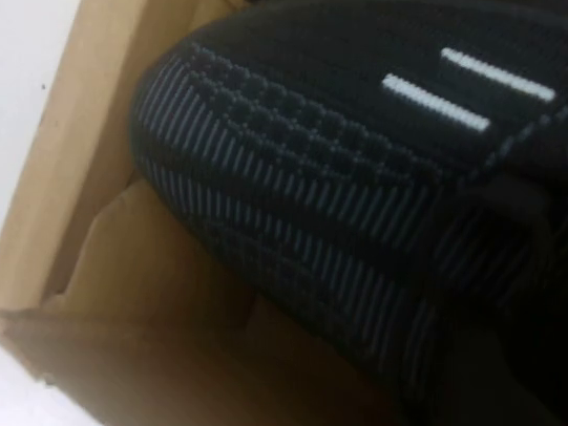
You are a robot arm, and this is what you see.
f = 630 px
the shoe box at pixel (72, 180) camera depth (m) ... 0.192
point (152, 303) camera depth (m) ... 0.230
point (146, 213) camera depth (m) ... 0.214
